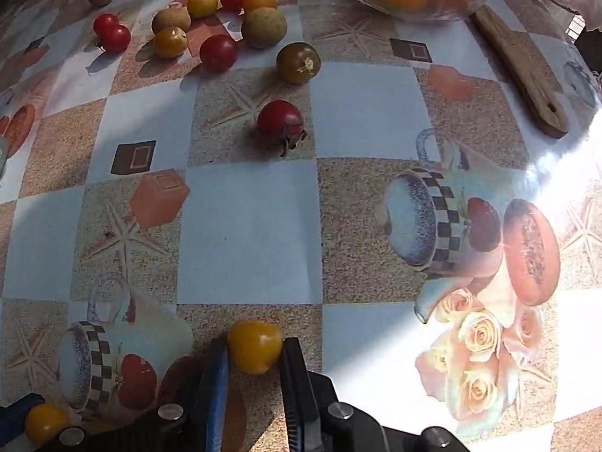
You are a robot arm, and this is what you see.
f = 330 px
[INFO] the tan round fruit seen at (265, 25) to the red cherry tomato seen at (217, 54) dist: 3.2 cm
[INFO] the red cherry tomato seen at (217, 54) camera distance: 14.9 cm
[INFO] width of the yellow tomato seen at (253, 341) in scene: 1.9 cm
[INFO] the yellow tomato seen at (253, 341) camera range: 11.4 cm
[INFO] measured depth of the tan round fruit seen at (265, 25): 14.5 cm
